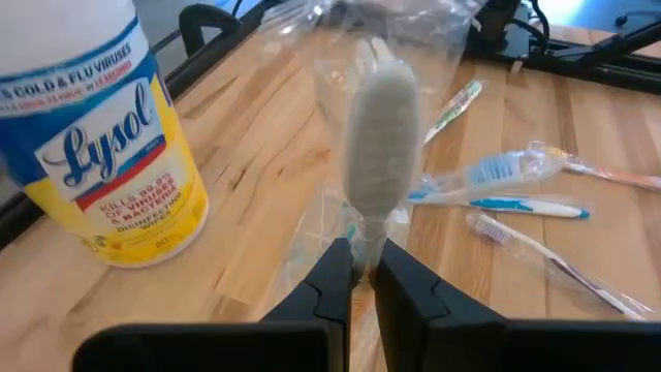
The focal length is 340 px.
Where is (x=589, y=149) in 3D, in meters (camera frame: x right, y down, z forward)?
(0.305, -0.047, 0.393)

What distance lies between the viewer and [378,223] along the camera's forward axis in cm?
7.7

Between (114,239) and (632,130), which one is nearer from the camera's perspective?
(114,239)

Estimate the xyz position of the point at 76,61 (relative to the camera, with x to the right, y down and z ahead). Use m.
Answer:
(-0.121, -0.060, 0.156)

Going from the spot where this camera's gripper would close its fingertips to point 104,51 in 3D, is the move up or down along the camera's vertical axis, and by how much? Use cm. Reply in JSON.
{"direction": "up", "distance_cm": 8.8}

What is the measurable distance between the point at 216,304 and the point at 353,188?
0.771ft

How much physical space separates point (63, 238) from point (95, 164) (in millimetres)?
160

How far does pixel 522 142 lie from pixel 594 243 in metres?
0.14

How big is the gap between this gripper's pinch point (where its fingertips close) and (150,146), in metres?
0.17

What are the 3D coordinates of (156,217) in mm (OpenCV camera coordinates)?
(-130, 21, 245)

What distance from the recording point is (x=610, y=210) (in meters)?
0.34

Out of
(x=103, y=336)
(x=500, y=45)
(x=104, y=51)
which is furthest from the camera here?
(x=500, y=45)

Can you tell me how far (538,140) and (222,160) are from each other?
0.37 metres

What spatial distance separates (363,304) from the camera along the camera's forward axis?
26.9cm

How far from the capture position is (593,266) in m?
0.29

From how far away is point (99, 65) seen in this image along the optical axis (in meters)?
0.17

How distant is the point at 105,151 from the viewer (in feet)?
0.62

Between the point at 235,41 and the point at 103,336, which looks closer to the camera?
the point at 103,336

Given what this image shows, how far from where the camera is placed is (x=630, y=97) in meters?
0.47

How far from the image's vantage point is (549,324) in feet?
0.12

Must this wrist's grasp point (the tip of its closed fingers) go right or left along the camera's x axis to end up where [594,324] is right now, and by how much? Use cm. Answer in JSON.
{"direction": "right", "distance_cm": 1.8}

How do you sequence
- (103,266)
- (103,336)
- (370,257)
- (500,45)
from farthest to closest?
(500,45) > (103,266) > (370,257) > (103,336)

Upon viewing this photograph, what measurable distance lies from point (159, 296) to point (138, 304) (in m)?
0.02

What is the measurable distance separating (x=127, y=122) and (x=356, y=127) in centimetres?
17.9

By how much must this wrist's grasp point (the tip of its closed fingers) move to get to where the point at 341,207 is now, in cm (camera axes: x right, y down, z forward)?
(-0.2, -0.1, 22.1)

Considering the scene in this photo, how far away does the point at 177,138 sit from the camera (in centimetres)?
23.8

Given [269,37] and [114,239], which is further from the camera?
[269,37]
